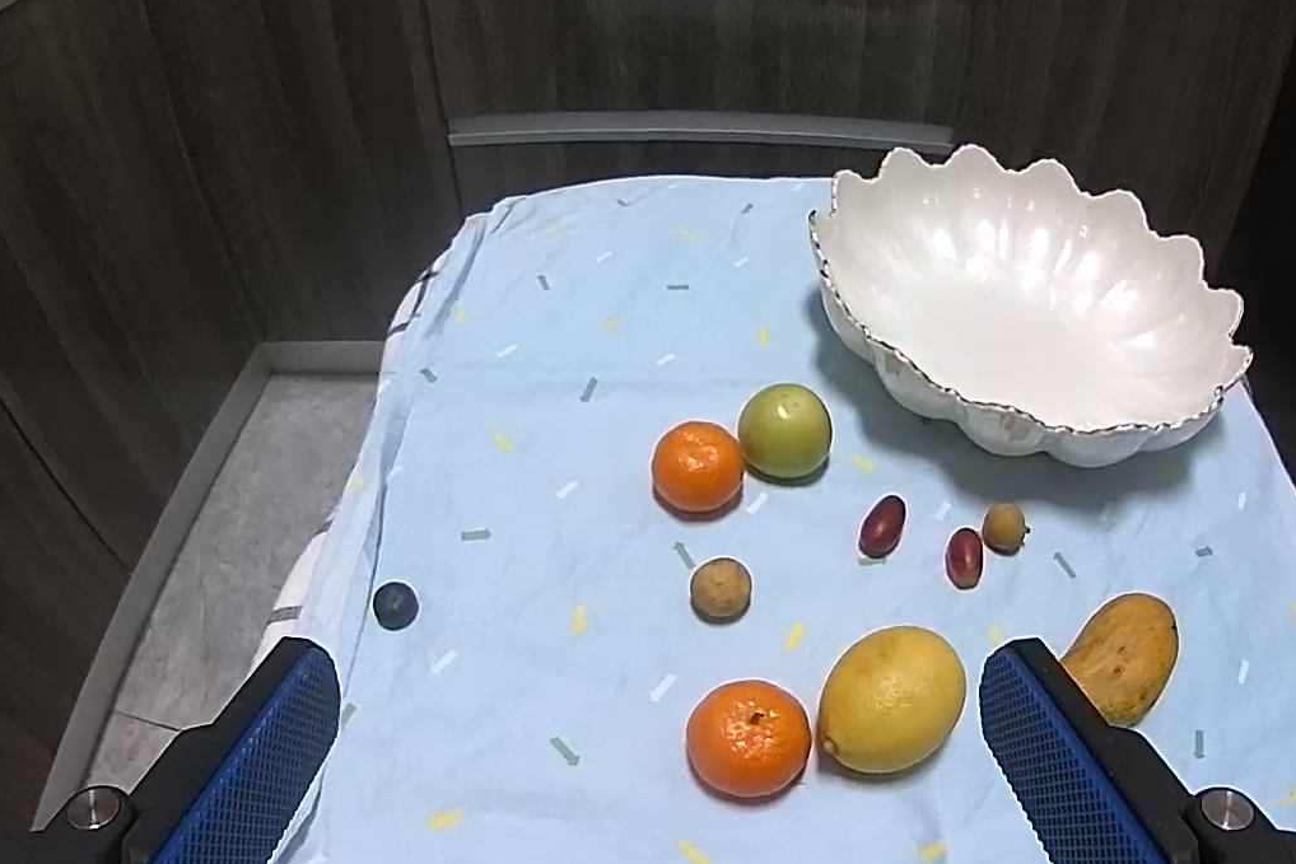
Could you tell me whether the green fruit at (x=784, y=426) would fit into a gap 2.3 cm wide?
no

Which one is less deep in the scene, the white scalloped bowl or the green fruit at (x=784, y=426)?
the green fruit

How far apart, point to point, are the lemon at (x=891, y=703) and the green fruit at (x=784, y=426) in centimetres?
~15.4 cm

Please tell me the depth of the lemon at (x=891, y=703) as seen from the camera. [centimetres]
~26.0 cm

